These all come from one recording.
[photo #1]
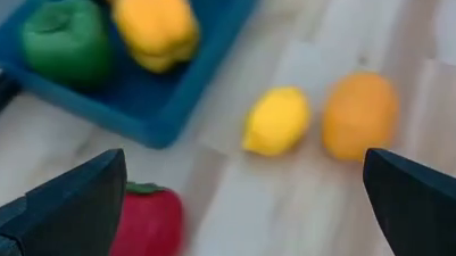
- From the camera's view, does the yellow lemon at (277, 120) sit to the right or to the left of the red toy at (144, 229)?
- Right
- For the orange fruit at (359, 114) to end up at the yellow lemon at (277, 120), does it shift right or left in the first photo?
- Left
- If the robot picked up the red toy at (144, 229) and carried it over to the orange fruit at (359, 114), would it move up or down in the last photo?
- Up
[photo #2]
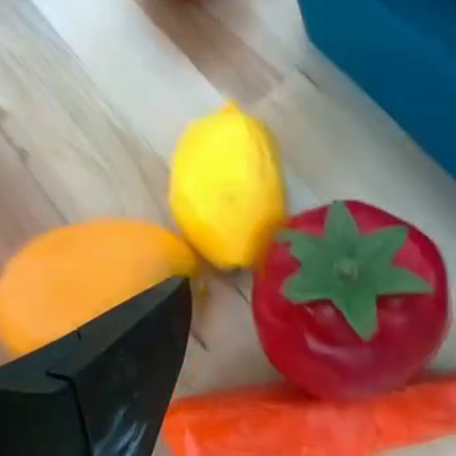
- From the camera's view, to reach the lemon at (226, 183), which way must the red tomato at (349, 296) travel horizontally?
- Left
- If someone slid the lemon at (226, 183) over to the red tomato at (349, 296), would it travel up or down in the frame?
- Down
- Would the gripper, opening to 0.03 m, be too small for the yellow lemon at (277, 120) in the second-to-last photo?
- Yes
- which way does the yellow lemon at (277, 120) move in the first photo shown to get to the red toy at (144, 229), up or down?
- Down
